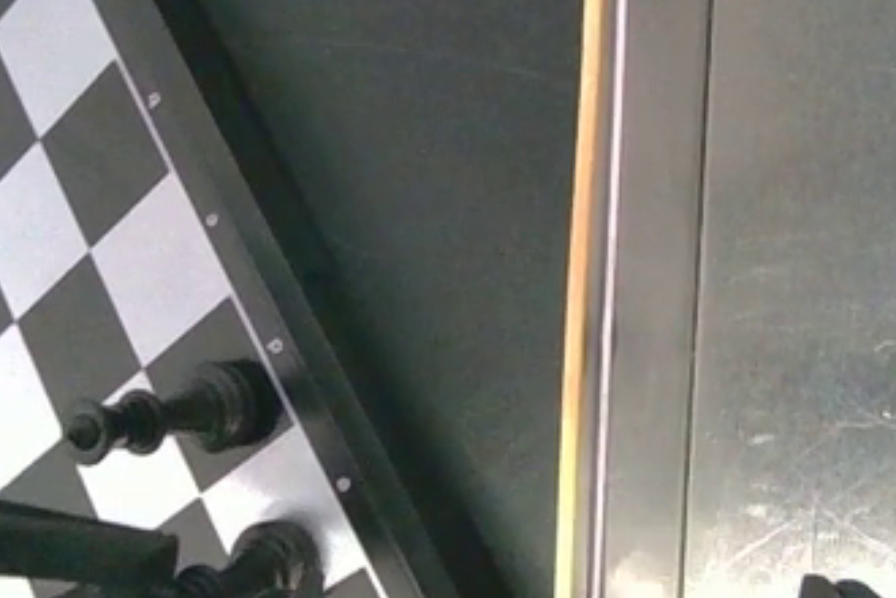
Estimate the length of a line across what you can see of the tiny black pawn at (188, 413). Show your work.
Real size ≈ 4.2 cm
Edges: (66, 442), (275, 394)
Size in the image = √((275 − 66)² + (442 − 394)²) = 214 px
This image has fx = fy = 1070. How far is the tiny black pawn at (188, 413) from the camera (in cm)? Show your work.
Distance = focal length × real size ÷ size in the image = 1070 × 4.2 ÷ 214 = 21.0 cm
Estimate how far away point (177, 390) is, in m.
0.216
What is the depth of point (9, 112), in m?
0.257
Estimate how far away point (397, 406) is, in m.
0.220
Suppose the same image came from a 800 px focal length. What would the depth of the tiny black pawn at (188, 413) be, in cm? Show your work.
Distance = focal length × real size ÷ size in the image = 800 × 4.2 ÷ 214 = 15.7 cm
